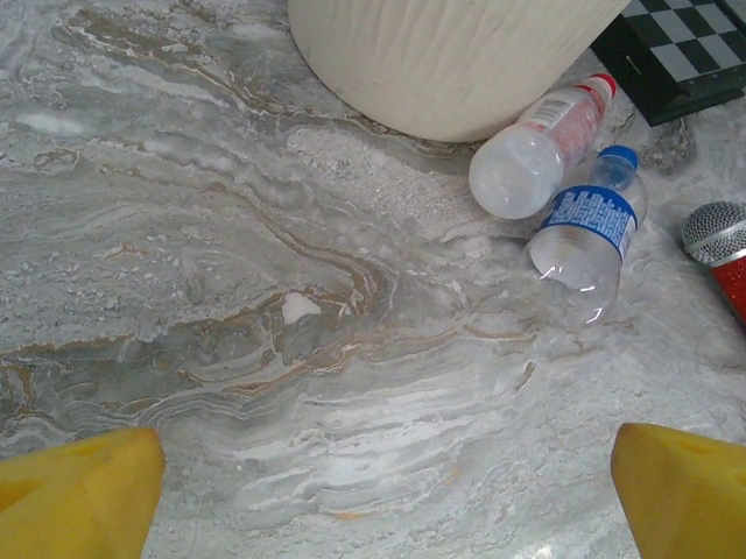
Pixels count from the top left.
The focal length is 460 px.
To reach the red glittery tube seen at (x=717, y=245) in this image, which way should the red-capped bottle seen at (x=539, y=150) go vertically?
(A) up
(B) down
(B)
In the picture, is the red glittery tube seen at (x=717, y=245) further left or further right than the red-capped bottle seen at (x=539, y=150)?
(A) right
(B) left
(A)
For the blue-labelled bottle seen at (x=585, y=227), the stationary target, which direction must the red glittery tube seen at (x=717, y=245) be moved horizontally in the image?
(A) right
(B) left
(B)
